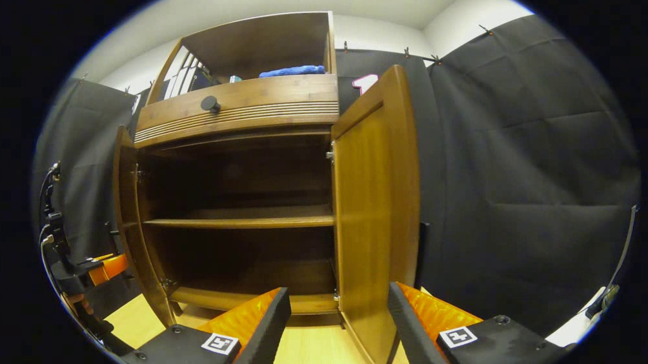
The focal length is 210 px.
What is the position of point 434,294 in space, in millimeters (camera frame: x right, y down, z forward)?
(673, 761, 941)

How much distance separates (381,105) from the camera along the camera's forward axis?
0.214m

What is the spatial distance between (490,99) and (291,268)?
1.275 m

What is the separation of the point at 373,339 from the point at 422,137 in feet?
3.542

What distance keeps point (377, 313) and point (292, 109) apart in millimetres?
465

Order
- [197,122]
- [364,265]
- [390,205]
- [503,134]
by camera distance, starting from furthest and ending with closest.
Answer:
[503,134] > [197,122] > [364,265] > [390,205]

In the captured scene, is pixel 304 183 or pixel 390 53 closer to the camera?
pixel 304 183

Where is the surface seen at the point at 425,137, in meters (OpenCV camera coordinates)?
(0.555, -0.293, 1.018)

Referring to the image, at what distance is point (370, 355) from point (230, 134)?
59.6 cm

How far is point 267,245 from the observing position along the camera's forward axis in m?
0.853

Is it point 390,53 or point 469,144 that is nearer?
point 469,144

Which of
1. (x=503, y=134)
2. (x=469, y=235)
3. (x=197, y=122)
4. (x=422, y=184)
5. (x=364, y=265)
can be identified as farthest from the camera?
(x=422, y=184)

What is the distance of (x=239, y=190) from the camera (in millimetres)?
810

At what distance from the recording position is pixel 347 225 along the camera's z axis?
1.202 ft

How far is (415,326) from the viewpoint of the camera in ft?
0.233

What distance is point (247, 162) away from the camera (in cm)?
81.6

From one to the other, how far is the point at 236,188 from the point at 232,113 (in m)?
0.464

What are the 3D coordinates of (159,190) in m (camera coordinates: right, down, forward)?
(-0.532, 0.013, 0.511)

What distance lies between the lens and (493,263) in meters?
0.617

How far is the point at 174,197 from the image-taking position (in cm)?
60.4

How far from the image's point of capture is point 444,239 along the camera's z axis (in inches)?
38.20

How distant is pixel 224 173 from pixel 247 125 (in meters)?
0.468

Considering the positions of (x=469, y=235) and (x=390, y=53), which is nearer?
(x=469, y=235)
